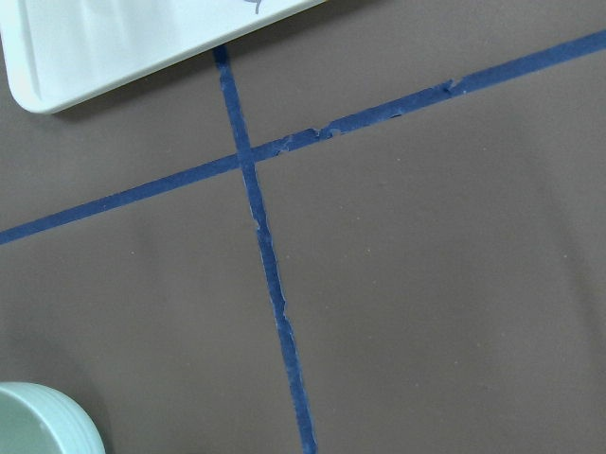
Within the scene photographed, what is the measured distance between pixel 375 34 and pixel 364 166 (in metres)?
0.08

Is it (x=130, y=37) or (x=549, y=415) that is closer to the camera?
(x=549, y=415)

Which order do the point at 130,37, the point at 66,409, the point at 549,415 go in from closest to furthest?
1. the point at 549,415
2. the point at 66,409
3. the point at 130,37

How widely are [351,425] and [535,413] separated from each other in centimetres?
10.2

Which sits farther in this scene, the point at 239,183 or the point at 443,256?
the point at 239,183

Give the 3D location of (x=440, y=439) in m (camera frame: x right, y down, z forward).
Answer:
(0.078, 0.122, 0.249)

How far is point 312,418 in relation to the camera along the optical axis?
0.27 metres

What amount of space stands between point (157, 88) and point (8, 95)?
0.456ft

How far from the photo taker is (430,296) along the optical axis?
252 mm

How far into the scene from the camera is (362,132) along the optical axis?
0.871 feet

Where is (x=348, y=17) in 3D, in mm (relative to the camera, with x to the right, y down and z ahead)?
(28, -128, 270)

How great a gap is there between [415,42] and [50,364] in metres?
0.34

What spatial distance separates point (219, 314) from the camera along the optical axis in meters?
0.29

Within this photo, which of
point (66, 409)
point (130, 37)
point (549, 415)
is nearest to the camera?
point (549, 415)

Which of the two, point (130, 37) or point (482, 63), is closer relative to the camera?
point (482, 63)

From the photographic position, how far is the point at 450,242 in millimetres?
250

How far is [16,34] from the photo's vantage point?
33.6 centimetres

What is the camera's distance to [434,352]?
0.823 ft

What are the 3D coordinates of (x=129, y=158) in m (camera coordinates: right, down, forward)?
(-0.125, -0.048, 0.313)

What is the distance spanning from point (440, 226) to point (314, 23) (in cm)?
14.9

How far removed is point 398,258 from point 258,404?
129mm

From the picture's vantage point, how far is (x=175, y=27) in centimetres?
30.1

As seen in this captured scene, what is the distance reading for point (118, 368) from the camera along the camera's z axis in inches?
12.24
